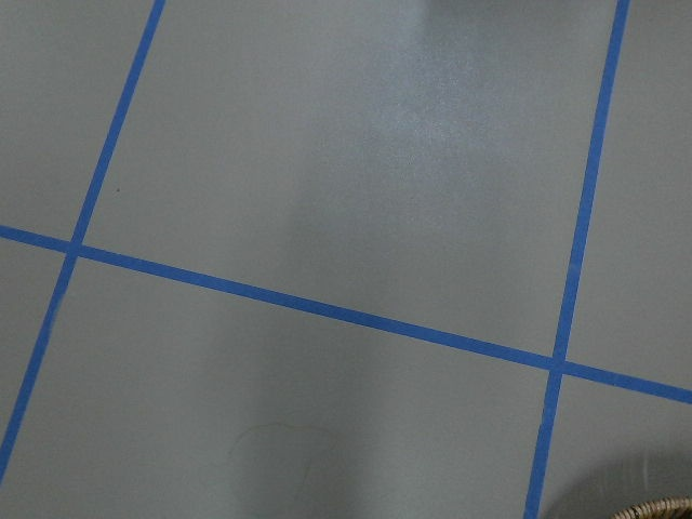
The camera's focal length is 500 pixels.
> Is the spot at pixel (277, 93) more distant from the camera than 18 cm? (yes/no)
Yes.
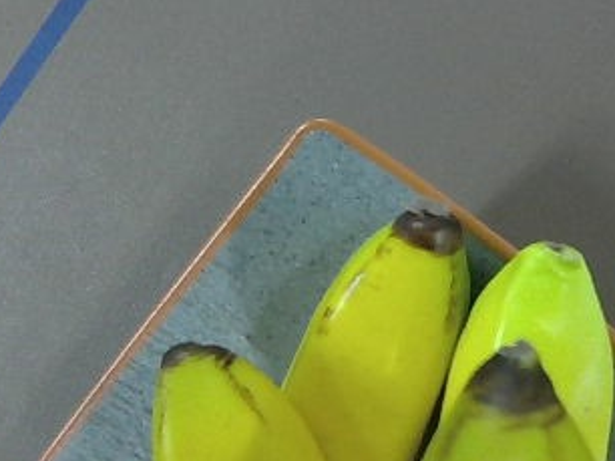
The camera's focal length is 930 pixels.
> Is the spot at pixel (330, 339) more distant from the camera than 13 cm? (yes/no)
Yes.
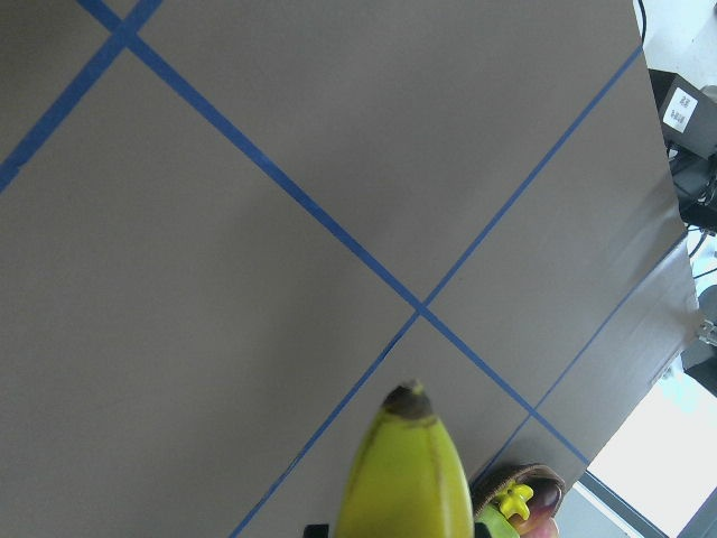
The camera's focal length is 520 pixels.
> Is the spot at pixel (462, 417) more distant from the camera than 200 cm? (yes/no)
No.
